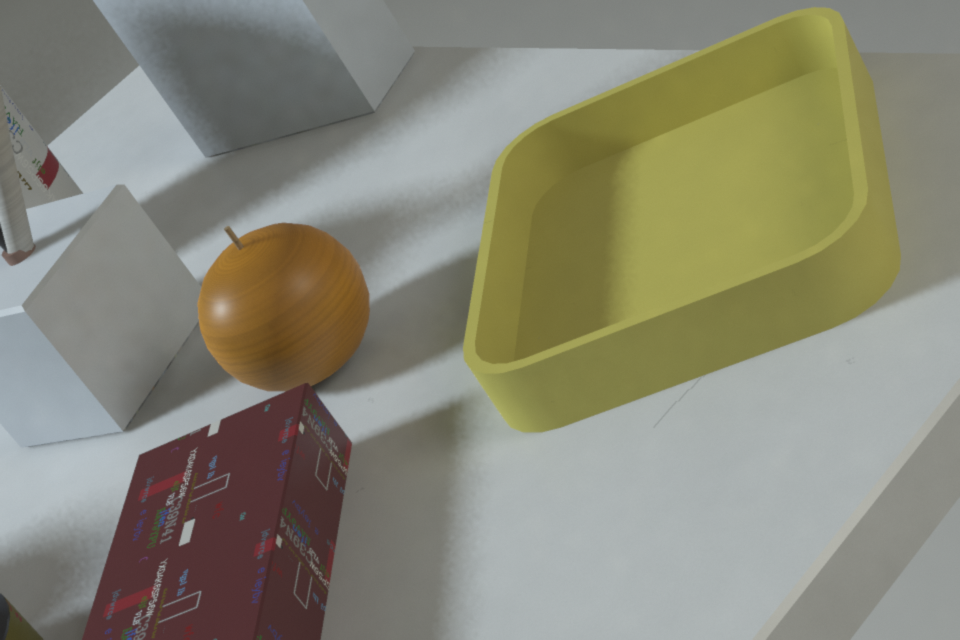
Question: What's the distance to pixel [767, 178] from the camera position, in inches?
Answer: 26.7 inches, roughly.

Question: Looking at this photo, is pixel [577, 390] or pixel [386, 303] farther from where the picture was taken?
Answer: Pixel [386, 303] is the farther one.

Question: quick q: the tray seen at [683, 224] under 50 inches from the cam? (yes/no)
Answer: Yes.

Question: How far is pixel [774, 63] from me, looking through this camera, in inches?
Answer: Maybe 28.4 inches.

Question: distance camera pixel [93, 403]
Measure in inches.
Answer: 30.7 inches, roughly.

